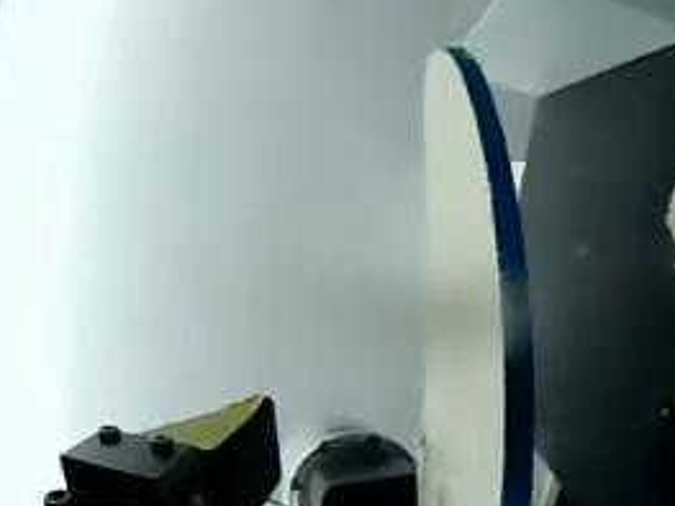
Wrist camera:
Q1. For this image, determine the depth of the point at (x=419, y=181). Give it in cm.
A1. Looks like 150.6cm.

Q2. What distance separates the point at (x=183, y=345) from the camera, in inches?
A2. The point at (x=183, y=345) sits about 62.9in away.

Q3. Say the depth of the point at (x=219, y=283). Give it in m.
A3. Estimated at 1.572m.

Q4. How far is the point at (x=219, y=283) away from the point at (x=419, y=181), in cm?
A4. I get 65.2cm.

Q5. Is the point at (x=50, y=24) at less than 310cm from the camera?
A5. Yes

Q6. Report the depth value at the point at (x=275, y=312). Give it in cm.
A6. Somewhere near 158.1cm.

